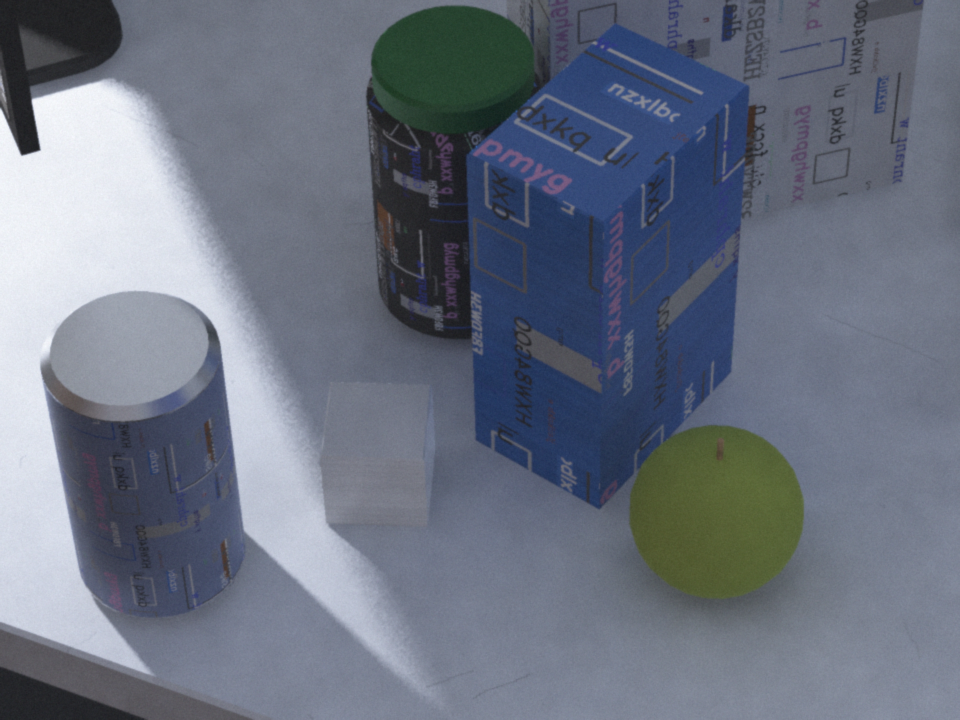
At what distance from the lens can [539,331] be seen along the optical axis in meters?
1.085

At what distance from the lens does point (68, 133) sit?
1.296 meters

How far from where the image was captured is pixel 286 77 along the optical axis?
132.0 cm

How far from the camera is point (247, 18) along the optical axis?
1.350 meters

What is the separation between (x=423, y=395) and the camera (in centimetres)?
112.4

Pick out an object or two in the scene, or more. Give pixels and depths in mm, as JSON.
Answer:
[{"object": "box", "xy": [605, 261], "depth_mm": 1034}]

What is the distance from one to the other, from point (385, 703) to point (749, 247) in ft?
0.945

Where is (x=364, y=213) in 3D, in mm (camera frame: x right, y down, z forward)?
(-51, -65, 1256)

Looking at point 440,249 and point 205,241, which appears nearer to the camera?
point 440,249

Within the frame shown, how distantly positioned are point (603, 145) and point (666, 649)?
7.72 inches

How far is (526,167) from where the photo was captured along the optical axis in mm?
1040

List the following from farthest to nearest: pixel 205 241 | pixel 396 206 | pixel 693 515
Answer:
pixel 205 241
pixel 396 206
pixel 693 515

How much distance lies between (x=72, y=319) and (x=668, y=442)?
0.232 meters

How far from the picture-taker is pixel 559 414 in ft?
3.643

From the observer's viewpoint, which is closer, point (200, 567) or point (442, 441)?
point (200, 567)

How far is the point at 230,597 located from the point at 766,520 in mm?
213

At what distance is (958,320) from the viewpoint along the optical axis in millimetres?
1203

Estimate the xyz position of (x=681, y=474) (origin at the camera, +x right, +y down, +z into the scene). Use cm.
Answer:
(7.6, 4.3, 106.8)
